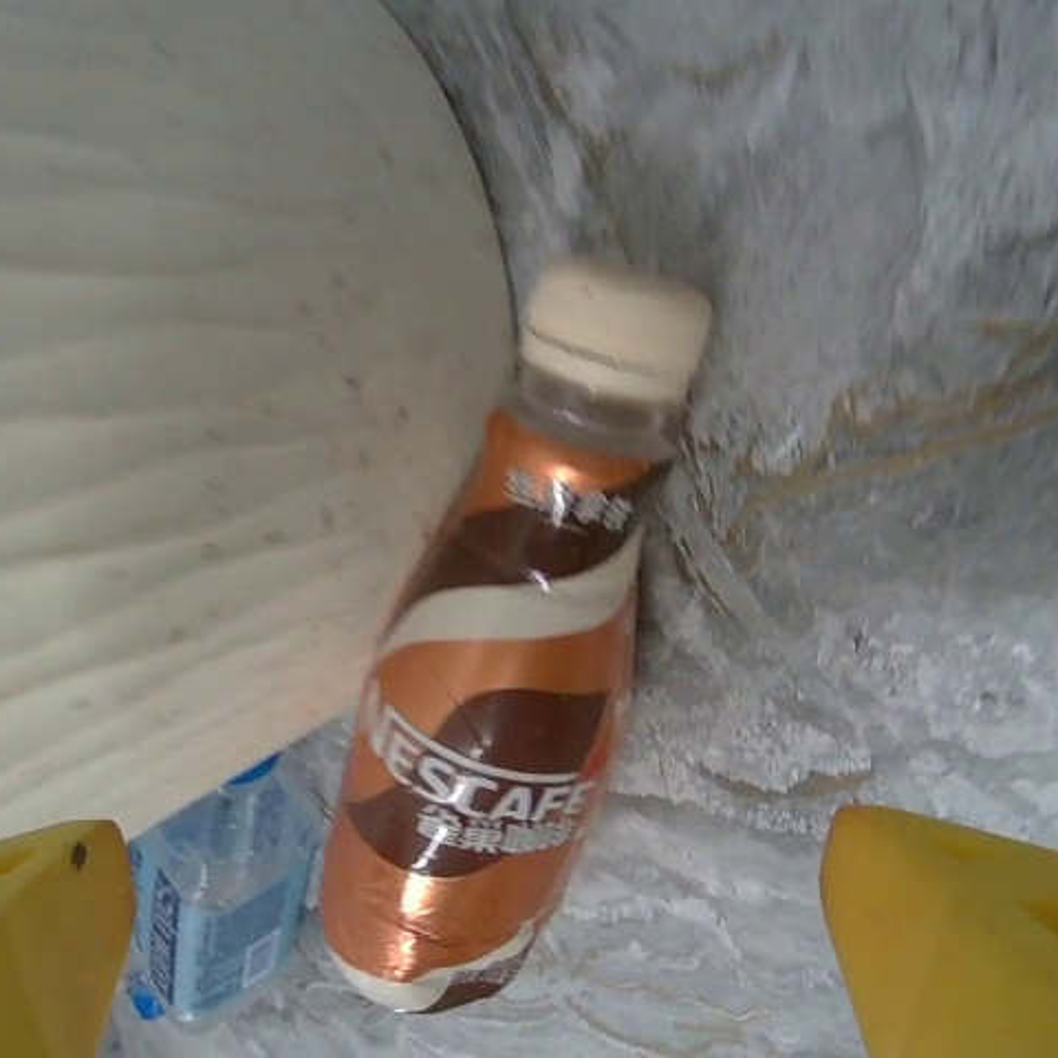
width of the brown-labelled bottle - 1.9 inches
